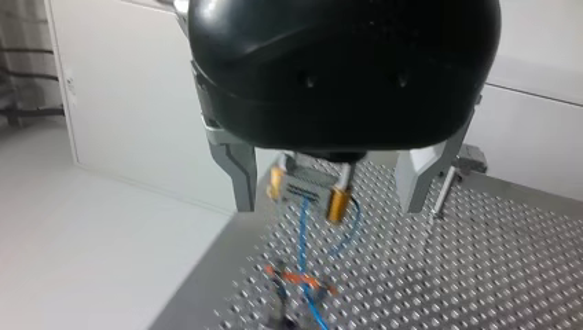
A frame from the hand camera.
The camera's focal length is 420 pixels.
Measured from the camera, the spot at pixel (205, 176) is 60.9 in away.
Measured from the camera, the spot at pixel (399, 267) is 19.4 in away.
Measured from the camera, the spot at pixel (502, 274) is 20.0 in away.
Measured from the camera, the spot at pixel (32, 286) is 48.0 in away.
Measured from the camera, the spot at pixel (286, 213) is 21.6 in away.
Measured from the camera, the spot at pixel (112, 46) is 54.4 in away.
